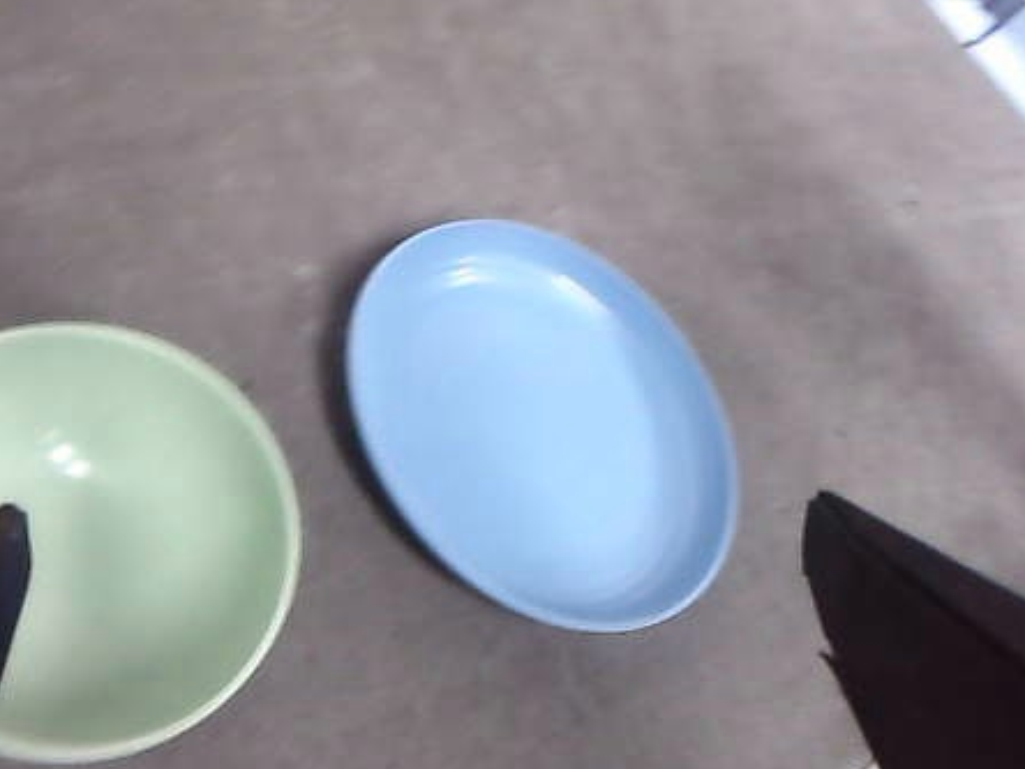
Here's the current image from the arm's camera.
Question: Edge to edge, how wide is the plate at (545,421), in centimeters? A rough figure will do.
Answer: 20 cm.

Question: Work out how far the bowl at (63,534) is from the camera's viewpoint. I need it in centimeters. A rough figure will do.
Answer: 36 cm.

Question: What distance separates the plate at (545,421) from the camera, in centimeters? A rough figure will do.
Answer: 49 cm.

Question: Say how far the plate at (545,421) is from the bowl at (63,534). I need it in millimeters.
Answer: 222 mm.

